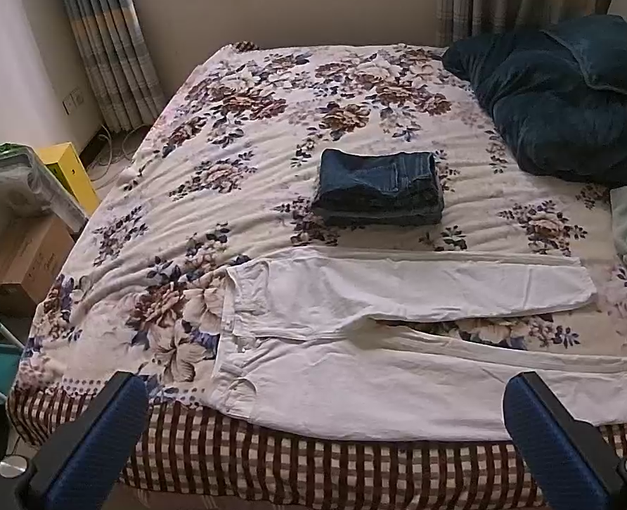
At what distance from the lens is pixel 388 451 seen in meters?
0.708

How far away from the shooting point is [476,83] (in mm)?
1439

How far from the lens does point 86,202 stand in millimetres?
1971

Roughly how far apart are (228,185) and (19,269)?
103.1 centimetres

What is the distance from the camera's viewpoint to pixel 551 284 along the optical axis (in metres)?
0.908

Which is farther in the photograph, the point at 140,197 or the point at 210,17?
the point at 210,17

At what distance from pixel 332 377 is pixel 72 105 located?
7.620 feet

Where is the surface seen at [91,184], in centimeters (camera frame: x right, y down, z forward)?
(-116.6, -36.2, 200.9)

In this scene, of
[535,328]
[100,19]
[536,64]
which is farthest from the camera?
[100,19]

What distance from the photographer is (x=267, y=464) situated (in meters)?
0.719

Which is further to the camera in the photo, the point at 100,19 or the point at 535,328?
the point at 100,19

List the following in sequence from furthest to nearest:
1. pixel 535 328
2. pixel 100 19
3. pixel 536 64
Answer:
pixel 100 19
pixel 536 64
pixel 535 328

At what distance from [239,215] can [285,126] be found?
18.42 inches

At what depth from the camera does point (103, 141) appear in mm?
2472

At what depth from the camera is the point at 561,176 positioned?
3.821 feet

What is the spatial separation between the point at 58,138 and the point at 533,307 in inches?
96.70

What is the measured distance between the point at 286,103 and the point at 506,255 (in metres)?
0.995

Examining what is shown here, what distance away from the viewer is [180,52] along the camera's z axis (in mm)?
2223

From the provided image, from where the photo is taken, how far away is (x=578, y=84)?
1.077 meters

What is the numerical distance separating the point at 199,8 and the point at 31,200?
4.392ft

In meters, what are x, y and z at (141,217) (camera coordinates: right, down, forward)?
(-0.520, -0.113, 1.221)

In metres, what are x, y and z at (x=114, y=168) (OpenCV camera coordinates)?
(-1.166, -0.501, 2.287)

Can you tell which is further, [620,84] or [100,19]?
[100,19]
